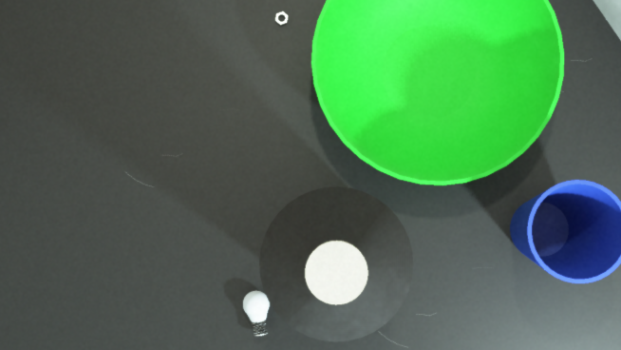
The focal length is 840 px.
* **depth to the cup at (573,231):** 69.0 centimeters
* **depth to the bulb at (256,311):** 68.9 centimeters
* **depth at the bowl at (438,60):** 71.2 centimeters
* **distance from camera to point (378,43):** 71.2 centimeters
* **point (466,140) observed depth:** 69.7 centimeters
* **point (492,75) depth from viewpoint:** 70.7 centimeters
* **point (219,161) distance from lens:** 71.7 centimeters
